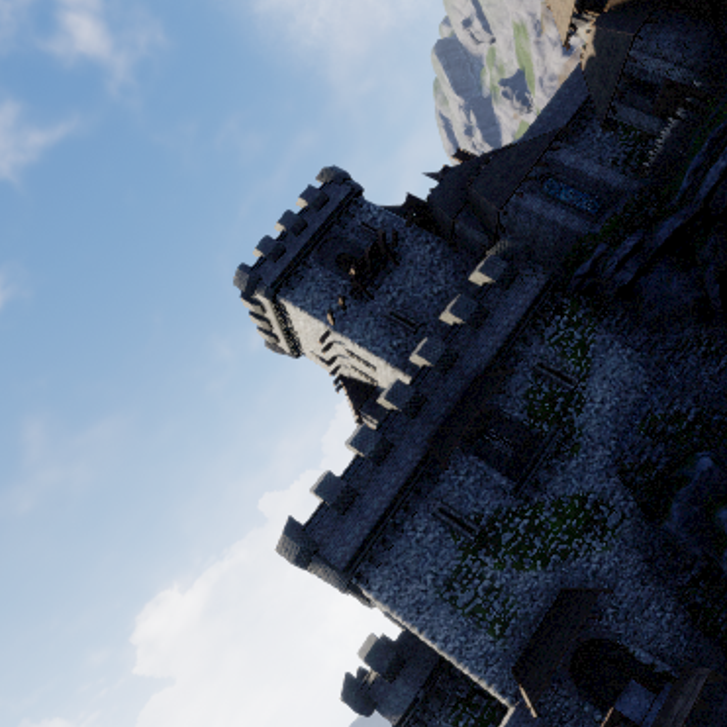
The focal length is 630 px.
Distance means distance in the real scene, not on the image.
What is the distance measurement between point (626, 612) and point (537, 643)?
13.8 feet

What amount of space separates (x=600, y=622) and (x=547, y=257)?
1899cm

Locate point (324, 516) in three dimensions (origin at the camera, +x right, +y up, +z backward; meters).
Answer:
(-2.01, -7.59, -30.83)

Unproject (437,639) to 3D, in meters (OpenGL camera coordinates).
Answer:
(3.33, -12.64, -28.65)

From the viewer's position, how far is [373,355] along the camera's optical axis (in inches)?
1610

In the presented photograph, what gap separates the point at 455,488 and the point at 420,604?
5.75 meters

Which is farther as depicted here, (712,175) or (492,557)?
(712,175)

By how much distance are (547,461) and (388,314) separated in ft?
48.5

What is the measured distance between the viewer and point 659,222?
34.3m

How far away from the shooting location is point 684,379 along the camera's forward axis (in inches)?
1270

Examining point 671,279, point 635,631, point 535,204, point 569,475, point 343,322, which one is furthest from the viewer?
point 343,322

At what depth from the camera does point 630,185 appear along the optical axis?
37.2 meters

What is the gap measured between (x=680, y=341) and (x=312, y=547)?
21248 millimetres

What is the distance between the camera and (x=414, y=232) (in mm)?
44194

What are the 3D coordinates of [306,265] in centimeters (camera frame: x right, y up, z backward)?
(-408, 681, -4373)

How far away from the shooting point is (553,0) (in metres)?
46.8

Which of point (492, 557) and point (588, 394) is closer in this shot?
point (492, 557)

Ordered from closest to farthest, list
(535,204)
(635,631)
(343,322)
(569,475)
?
(635,631)
(569,475)
(535,204)
(343,322)

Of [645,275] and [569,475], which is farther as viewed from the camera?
[645,275]

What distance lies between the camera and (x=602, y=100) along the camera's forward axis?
139 feet

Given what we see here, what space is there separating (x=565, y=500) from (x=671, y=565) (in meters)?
5.09

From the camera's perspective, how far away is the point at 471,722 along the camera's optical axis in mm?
31452

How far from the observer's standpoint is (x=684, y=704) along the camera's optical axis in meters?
25.0
